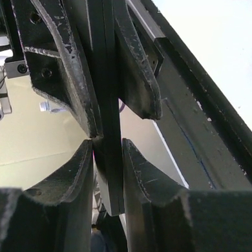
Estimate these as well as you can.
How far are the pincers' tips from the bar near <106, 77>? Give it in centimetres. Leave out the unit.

6.1

